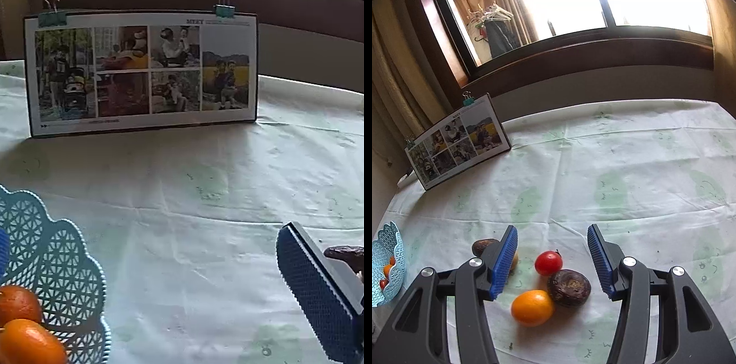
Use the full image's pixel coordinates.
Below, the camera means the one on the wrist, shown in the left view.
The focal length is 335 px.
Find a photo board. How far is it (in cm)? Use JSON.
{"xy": [144, 74], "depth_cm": 39.4}
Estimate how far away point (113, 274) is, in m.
0.235
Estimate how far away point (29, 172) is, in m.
0.334
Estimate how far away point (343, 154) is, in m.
0.373
